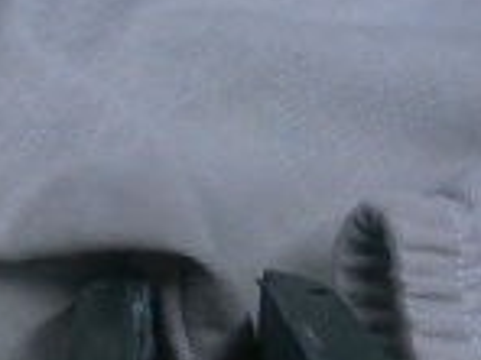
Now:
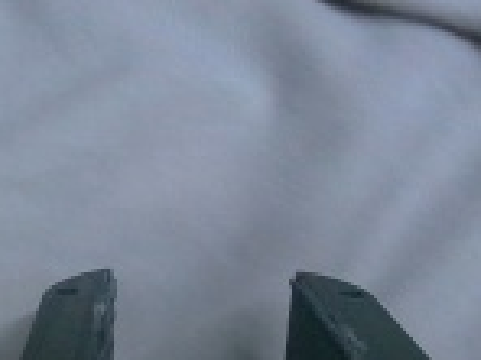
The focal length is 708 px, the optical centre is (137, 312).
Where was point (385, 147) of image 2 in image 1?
out of view
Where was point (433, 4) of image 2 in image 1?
out of view
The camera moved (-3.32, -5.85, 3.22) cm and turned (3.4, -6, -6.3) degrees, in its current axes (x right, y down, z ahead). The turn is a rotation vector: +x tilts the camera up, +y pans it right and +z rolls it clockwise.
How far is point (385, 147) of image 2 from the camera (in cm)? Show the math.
Same point in image 1: out of view, so can't triangulate
Depth ≈ 13.3 cm
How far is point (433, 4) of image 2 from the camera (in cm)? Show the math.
Same point in image 1: out of view, so can't triangulate
Depth ≈ 15.9 cm
